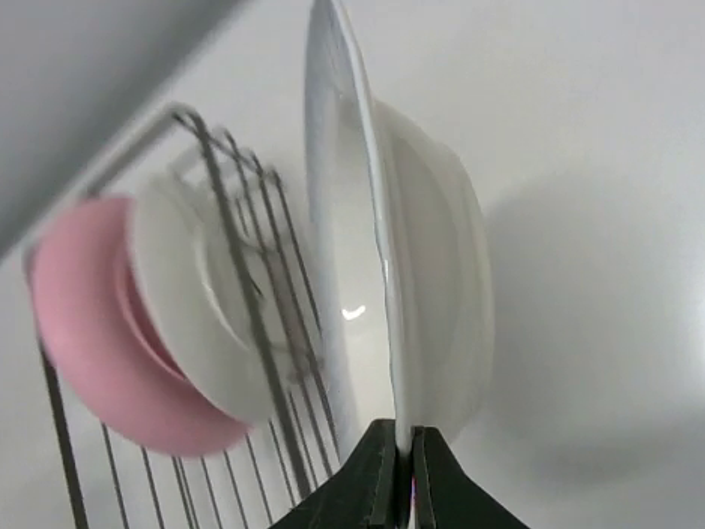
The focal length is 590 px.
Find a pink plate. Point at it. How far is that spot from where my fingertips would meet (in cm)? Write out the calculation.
Where the fingertips would meet: at (399, 436), depth ≈ 14.9 cm
Pink plate: at (101, 341), depth ≈ 33.8 cm
Forward = object depth − fingertip depth = 33.8 − 14.9 = 18.9 cm
Right of the fingertips ≈ -17.5 cm
Down from the fingertips ≈ -2.6 cm
Total distance = √(forward² + right² + down²) = √(18.9² + (-17.5)² + (-2.6)²) = 25.9 cm
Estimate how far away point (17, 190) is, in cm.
75.3
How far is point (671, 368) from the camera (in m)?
0.35
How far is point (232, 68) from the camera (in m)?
0.55
